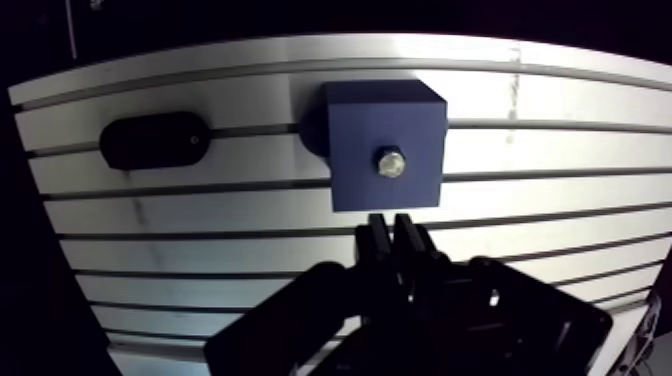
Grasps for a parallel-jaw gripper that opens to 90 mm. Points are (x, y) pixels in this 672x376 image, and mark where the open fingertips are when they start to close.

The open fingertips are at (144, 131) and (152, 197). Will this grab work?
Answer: No

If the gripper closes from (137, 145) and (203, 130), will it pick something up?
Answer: No

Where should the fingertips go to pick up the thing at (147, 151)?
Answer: [[169, 101], [170, 172]]

